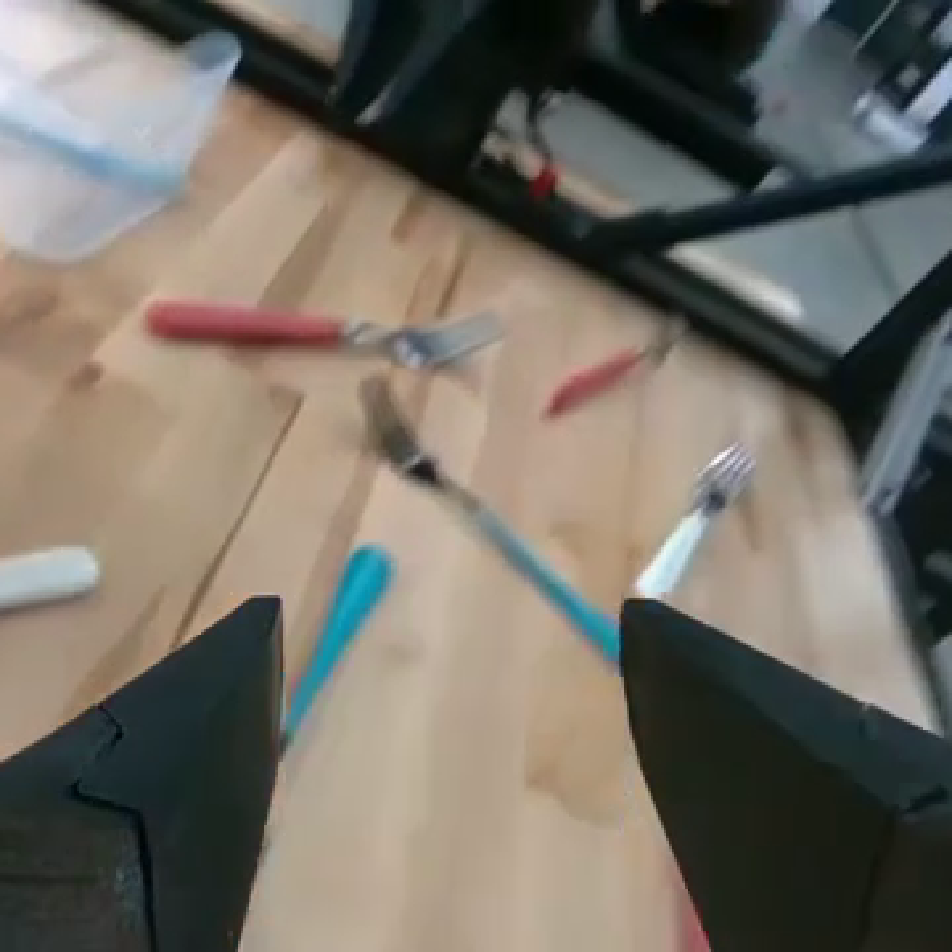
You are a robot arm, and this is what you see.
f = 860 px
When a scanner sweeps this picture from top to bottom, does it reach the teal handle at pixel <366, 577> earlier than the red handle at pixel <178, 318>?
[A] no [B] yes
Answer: A
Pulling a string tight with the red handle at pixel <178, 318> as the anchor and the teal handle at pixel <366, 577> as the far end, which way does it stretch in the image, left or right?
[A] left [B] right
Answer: B
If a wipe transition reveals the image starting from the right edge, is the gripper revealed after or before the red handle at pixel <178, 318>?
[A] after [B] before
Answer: B
